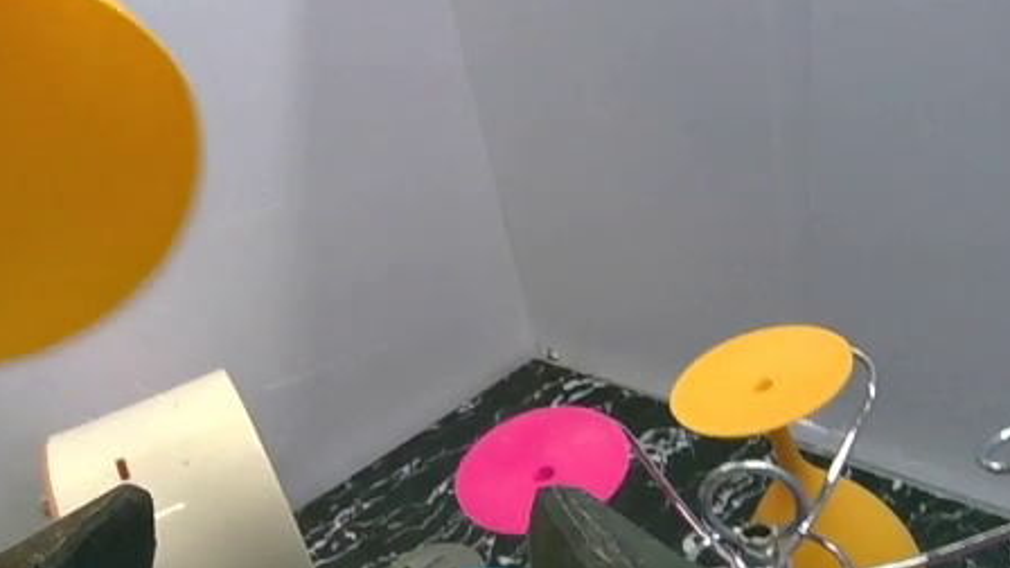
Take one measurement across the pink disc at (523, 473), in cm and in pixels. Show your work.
True size ≈ 7.5 cm
Edge pixels: (458, 501), (622, 431)
Apparent size = √((622 − 458)² + (501 − 431)²) = 178 px
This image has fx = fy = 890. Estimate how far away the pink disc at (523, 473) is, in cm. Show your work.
Distance = focal length × true size ÷ apparent size = 890 × 7.5 ÷ 178 = 37.5 cm
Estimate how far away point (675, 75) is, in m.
0.809
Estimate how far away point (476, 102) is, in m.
1.039
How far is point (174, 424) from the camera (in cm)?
72.6
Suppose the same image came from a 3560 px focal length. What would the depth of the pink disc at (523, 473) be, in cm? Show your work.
Distance = focal length × true size ÷ apparent size = 3560 × 7.5 ÷ 178 = 150.0 cm
